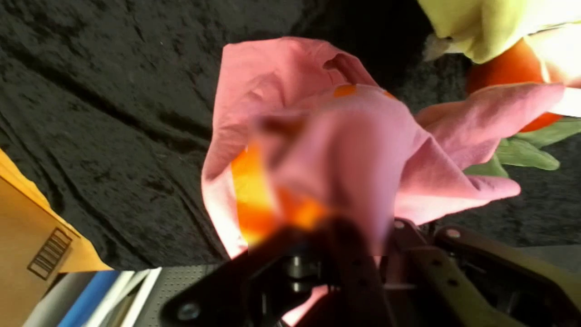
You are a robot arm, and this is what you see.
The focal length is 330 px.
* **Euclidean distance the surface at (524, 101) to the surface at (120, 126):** 15.6in
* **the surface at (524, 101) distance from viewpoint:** 6.8in
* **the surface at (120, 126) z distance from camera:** 15.7in
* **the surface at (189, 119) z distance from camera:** 15.1in
